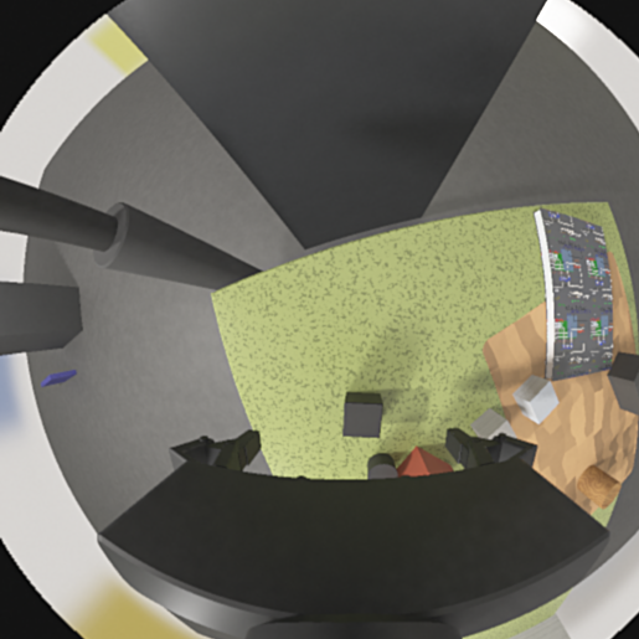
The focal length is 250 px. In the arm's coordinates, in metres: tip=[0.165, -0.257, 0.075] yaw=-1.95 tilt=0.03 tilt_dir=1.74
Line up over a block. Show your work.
Block: pixel (362, 415)
Going straight down, the gripper lands at: (355, 406)
Gap right in the image ≈ 0.005 m
Gap up in the image ≈ -0.008 m
Image right, in the arm's axes = (cos(yaw), sin(yaw)) = (cos(-1.95), sin(-1.95)) = (-0.370, -0.929)
Image up, in the arm's axes = (-sin(yaw), cos(yaw)) = (0.929, -0.370)
Move = gap right × image right + gap up × image up = 0.005 × (-0.370, -0.929) + (-0.008) × (0.929, -0.370) = (-0.009, -0.002) m
Target = tip + move = (0.165, -0.257) + (-0.009, -0.002) = (0.156, -0.259) m
Length of the move = √((-0.009)² + (-0.002)²) = 0.009 m
Lined up to begin with (within 0.02 m)? 0.009 < 0.02, so yes
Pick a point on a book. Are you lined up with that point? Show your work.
Book: pixel (575, 295)
Going straight down, the gripper lands at: (355, 406)
Gap right in the image ≈ 0.230 m
Gap up in the image ≈ 0.091 m
Image right, in the arm's axes = (cos(yaw), sin(yaw)) = (cos(-1.95), sin(-1.95)) = (-0.370, -0.929)
Image up, in the arm's axes = (-sin(yaw), cos(yaw)) = (0.929, -0.370)
Move = gap right × image right + gap up × image up = 0.230 × (-0.370, -0.929) + 0.091 × (0.929, -0.370) = (-0.001, -0.247) m
Target = tip + move = (0.165, -0.257) + (-0.001, -0.247) = (0.164, -0.504) m
Length of the move = √((-0.001)² + (-0.247)²) = 0.247 m
Lined up (within 0.02 m)? 0.247 ≥ 0.02, so no
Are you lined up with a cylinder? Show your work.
Cylinder: pixel (586, 480)
Going straight down, the gripper lands at: (355, 406)
Gap right in the image ≈ 0.322 m
Gap up in the image ≈ -0.152 m
Image right, in the arm's axes = (cos(yaw), sin(yaw)) = (cos(-1.95), sin(-1.95)) = (-0.370, -0.929)
Image up, in the arm's axes = (-sin(yaw), cos(yaw)) = (0.929, -0.370)
Move = gap right × image right + gap up × image up = 0.322 × (-0.370, -0.929) + (-0.152) × (0.929, -0.370) = (-0.260, -0.243) m
Target = tip + move = (0.165, -0.257) + (-0.260, -0.243) = (-0.095, -0.500) m
Length of the move = √((-0.260)² + (-0.243)²) = 0.356 m
Lined up (within 0.02 m)? 0.356 ≥ 0.02, so no
